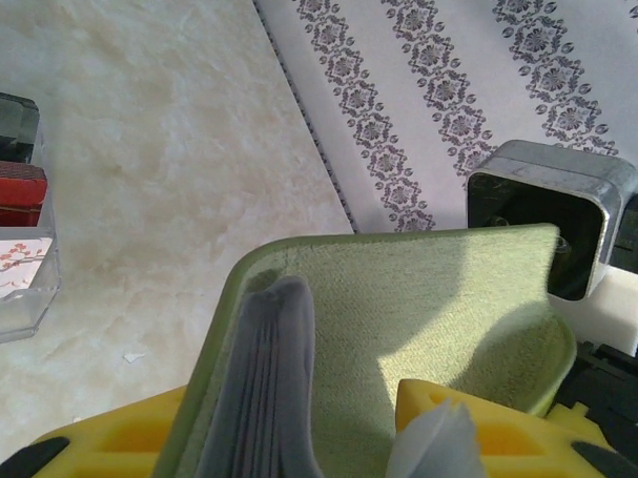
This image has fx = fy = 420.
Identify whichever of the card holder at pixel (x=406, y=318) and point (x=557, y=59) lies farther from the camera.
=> point (x=557, y=59)
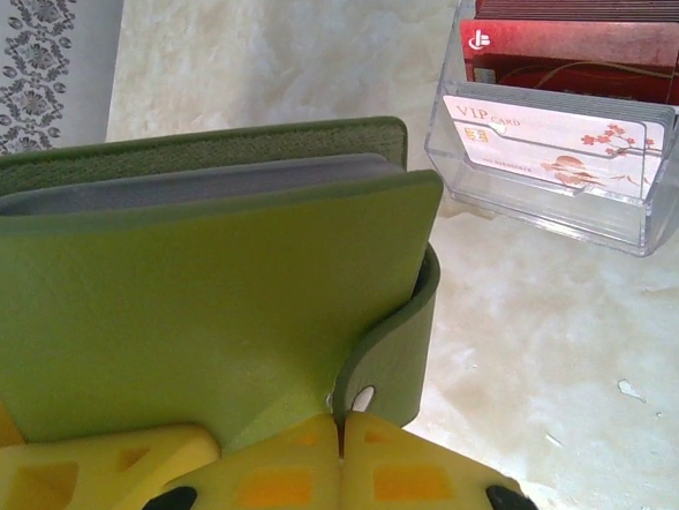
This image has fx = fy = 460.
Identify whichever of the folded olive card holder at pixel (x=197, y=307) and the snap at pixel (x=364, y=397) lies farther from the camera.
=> snap
